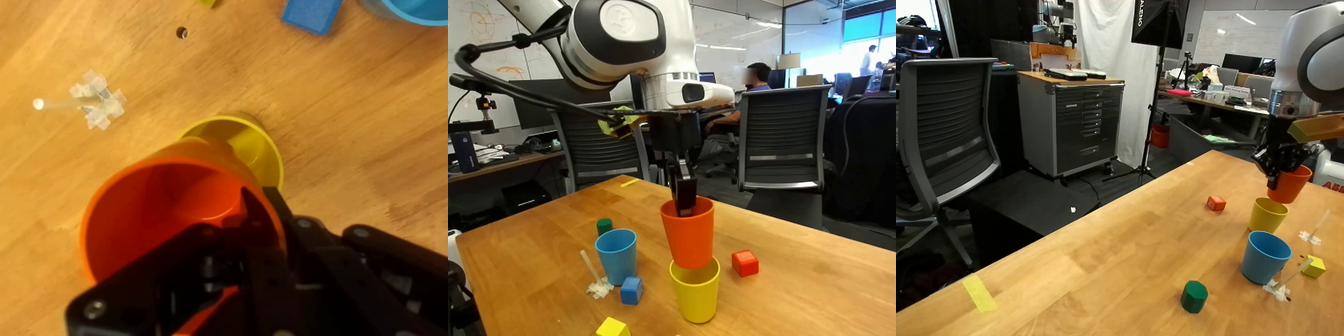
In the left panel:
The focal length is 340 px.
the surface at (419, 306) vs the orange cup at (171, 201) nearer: the surface at (419, 306)
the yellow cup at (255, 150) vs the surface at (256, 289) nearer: the surface at (256, 289)
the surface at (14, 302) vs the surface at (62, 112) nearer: the surface at (62, 112)
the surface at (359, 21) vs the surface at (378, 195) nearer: the surface at (359, 21)
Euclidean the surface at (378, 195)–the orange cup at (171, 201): 190 mm
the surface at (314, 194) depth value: 313 mm
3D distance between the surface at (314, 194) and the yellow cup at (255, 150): 68 mm
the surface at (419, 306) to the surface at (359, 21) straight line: 224 mm
